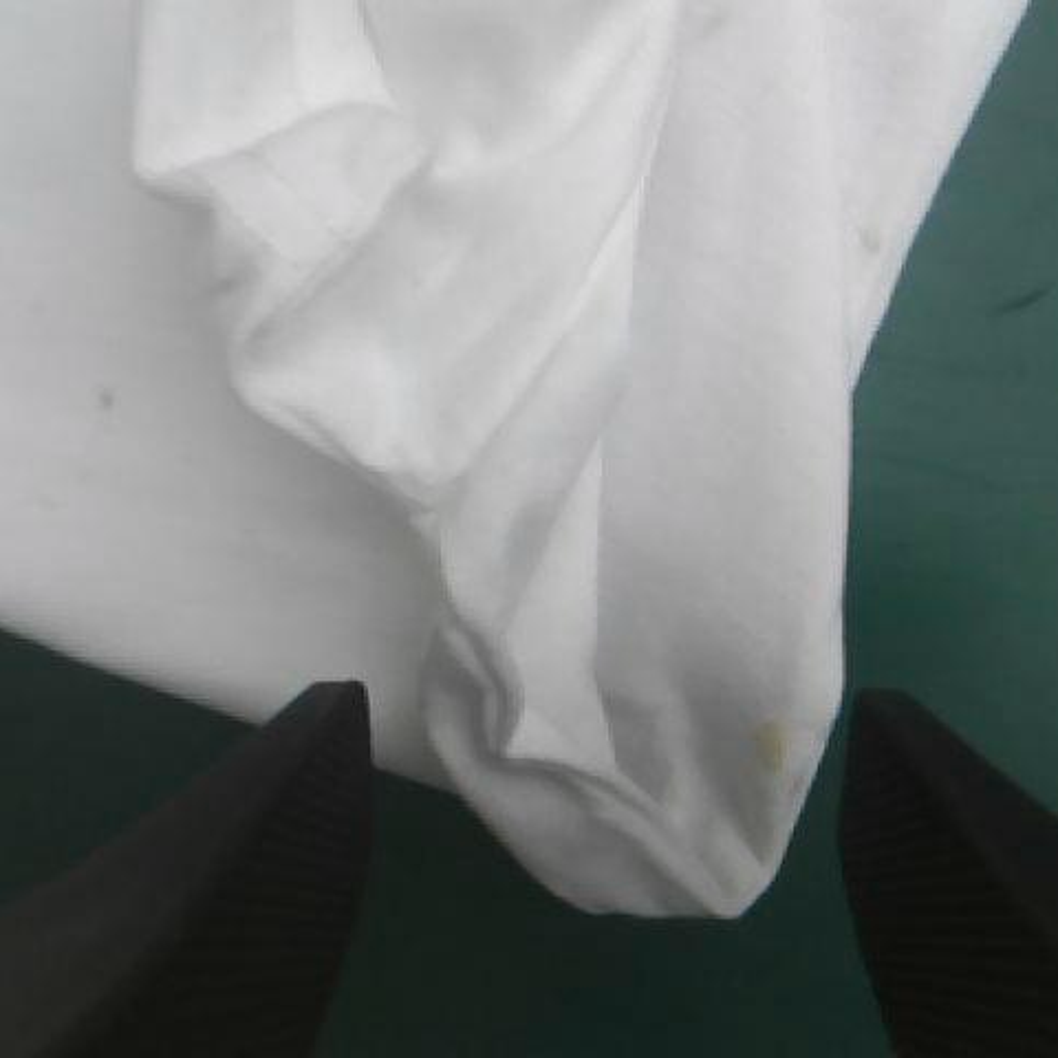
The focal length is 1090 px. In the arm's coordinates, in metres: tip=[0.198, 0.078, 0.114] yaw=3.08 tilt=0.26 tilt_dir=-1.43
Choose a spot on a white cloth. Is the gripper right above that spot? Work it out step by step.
White cloth: pixel (560, 254)
Spot straight below the gripper: (614, 692)
Offset right in the picture ≈ -0.008 m
Offset up in the picture ≈ 0.059 m
Picture right, in the arm's axes = (cos(yaw), sin(yaw)) = (cos(3.08), sin(3.08)) = (-0.998, 0.062)
Picture up, in the arm's axes = (-sin(yaw), cos(yaw)) = (-0.062, -0.998)
Move = offset right × picture right + offset up × picture up = -0.008 × (-0.998, 0.062) + 0.059 × (-0.062, -0.998) = (0.004, -0.059) m
Target = tip + move = (0.198, 0.078) + (0.004, -0.059) = (0.202, 0.019) m
Length of the move = √(0.004² + (-0.059)²) = 0.059 m
Lined up (within 0.02 m)? 0.059 ≥ 0.02, so no
